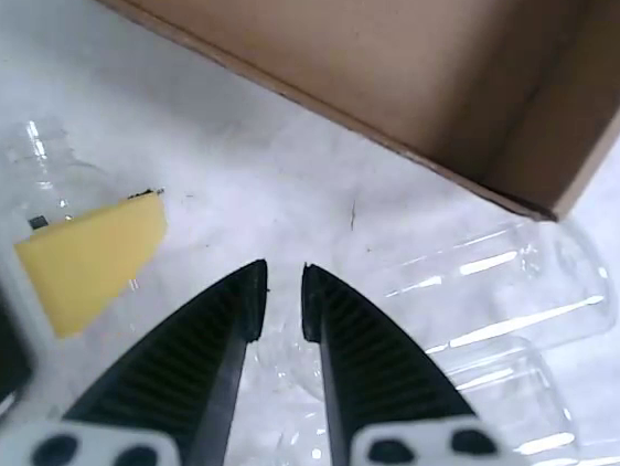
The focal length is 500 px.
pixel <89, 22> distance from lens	16.8 cm
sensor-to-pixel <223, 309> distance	11.8 cm
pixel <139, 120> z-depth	17.4 cm
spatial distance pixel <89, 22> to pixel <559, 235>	18.1 cm
